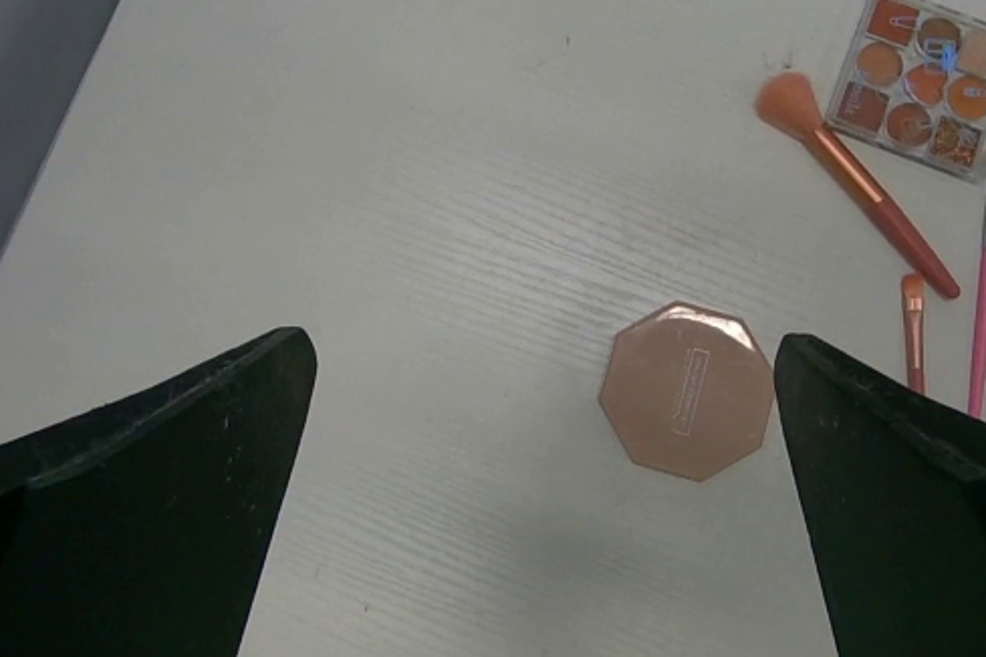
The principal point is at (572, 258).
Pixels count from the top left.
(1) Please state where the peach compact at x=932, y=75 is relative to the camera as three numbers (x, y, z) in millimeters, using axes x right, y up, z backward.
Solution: (152, 77, -331)
